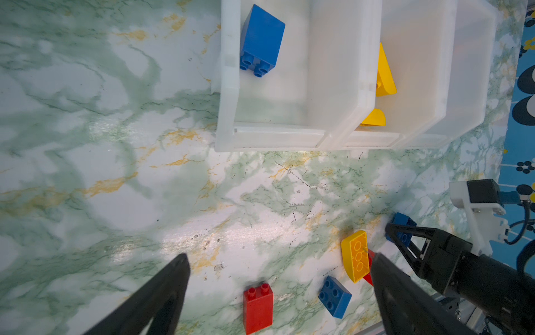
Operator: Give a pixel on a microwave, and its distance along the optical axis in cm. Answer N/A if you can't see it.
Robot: N/A
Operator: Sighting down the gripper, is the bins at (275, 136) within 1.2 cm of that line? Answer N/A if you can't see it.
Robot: No.
